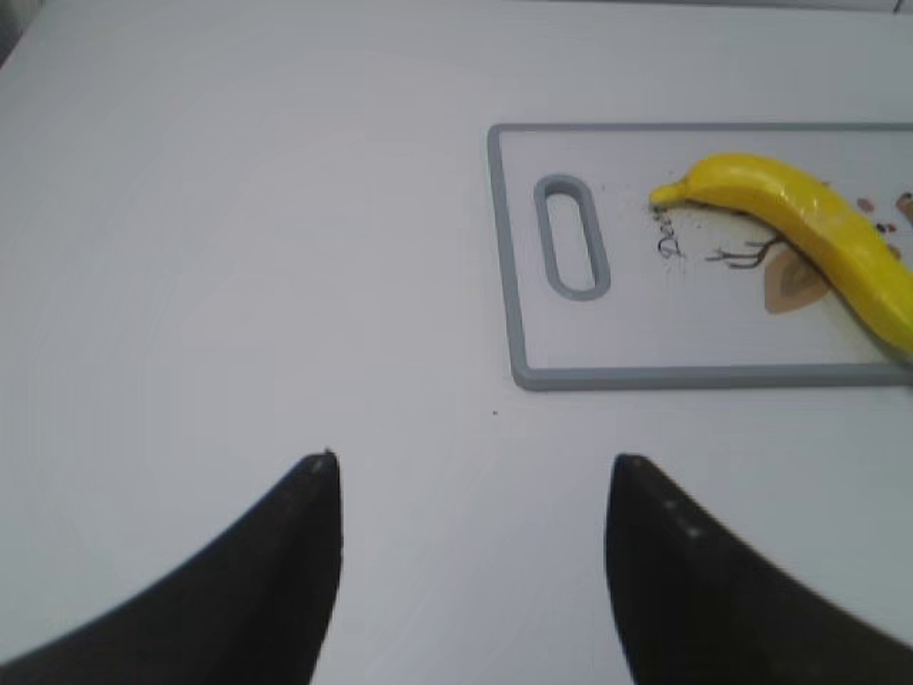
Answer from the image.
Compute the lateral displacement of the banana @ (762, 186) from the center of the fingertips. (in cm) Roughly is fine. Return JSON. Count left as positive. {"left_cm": -19}
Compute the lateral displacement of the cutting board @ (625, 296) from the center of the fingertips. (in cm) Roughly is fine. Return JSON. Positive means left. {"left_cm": -10}
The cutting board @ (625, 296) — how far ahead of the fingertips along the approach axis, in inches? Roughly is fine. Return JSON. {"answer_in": 12}
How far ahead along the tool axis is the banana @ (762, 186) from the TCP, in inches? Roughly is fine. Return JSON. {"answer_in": 14}
